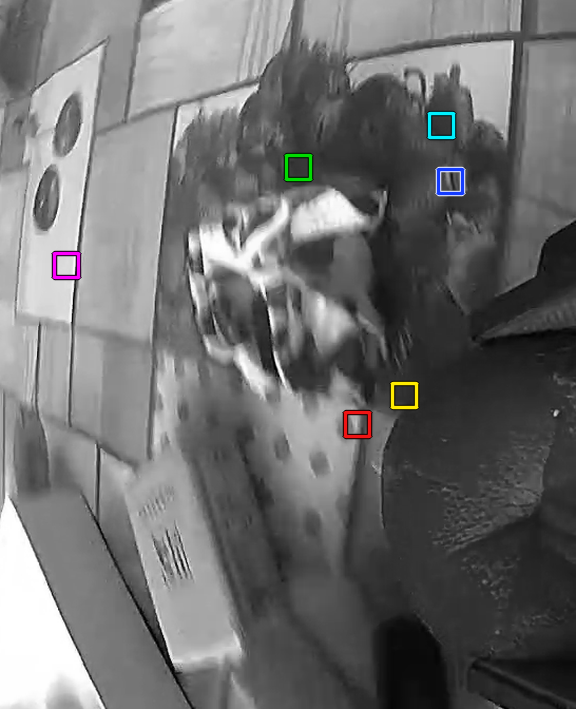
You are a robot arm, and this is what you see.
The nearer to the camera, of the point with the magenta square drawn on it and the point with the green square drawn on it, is the point with the green square drawn on it.
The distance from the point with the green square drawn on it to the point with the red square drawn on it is 87 mm.
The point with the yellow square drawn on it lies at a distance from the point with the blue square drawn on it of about 60 mm.
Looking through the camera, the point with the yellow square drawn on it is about 177 mm away.
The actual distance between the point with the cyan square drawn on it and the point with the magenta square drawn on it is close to 243 mm.
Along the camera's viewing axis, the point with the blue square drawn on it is 166 mm out.
